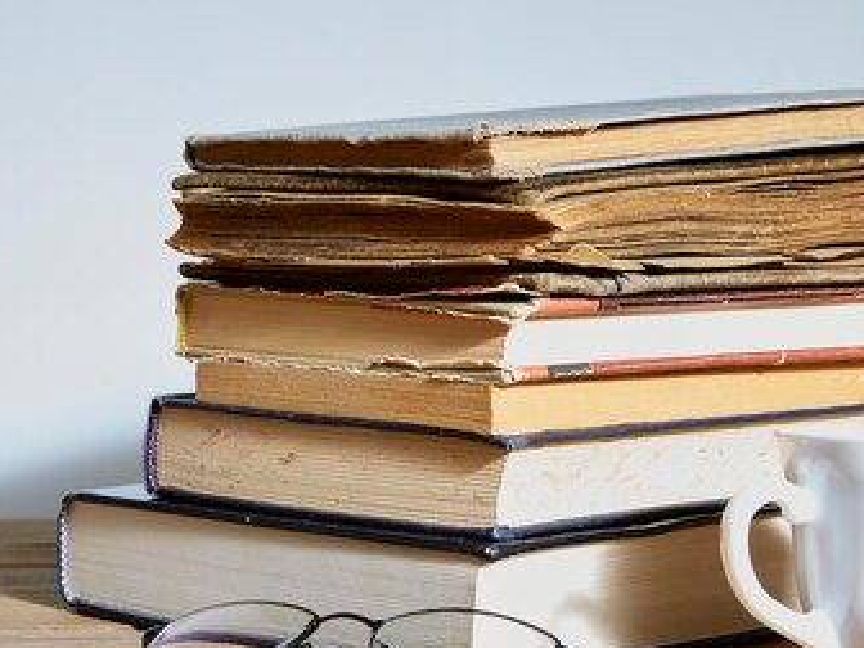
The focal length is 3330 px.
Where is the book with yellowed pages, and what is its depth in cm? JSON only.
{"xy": [610, 199], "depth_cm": 105.0}
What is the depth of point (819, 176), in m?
1.110
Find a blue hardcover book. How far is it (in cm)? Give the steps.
Pixel: (415, 569)
Opposite edges: (60, 549), (790, 595)
Size in pixels = sqrt((790 - 60)**2 + (595 - 549)**2) = 731 px
Physical size ~ 23.5 cm
Depth = focal length * physical size / size in pixels = 3330 * 23.5 / 731 = 107.1 cm
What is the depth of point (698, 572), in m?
1.077
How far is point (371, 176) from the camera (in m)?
1.075
